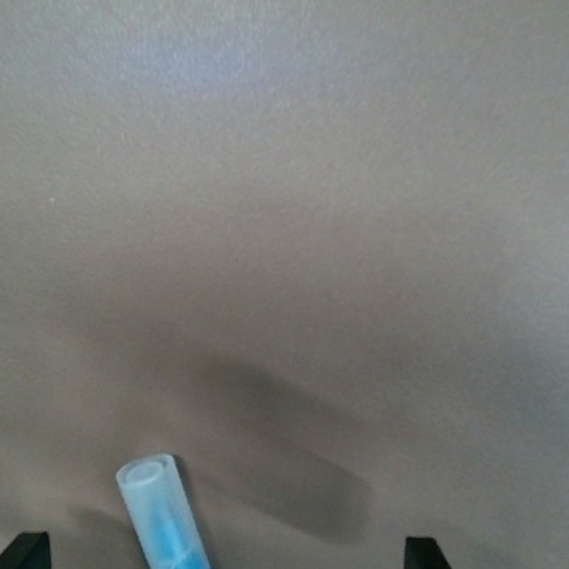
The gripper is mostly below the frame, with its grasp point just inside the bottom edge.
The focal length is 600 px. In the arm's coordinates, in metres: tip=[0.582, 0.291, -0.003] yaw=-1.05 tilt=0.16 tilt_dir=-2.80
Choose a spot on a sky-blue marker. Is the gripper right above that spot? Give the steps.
Sky-blue marker: at (151, 484)
Going straight down, the gripper lands at: (234, 547)
Error right in the picture ≈ -0.021 m
Error up in the picture ≈ 0.022 m
Picture right, in the arm's axes = (cos(yaw), sin(yaw)) = (cos(-1.05), sin(-1.05)) = (0.498, -0.867)
Picture up, in the arm's axes = (-sin(yaw), cos(yaw)) = (0.867, 0.498)
Move = error right * picture right + error up * picture up = -0.021 * (0.498, -0.867) + 0.022 * (0.867, 0.498) = (0.009, 0.029) m
Goal = tip + move = (0.582, 0.291) + (0.009, 0.029) = (0.591, 0.320) m
Length of the move = sqrt(0.009^2 + 0.029^2) = 0.030 m
Lined up (within 0.02 m)? 0.030 >= 0.02, so no
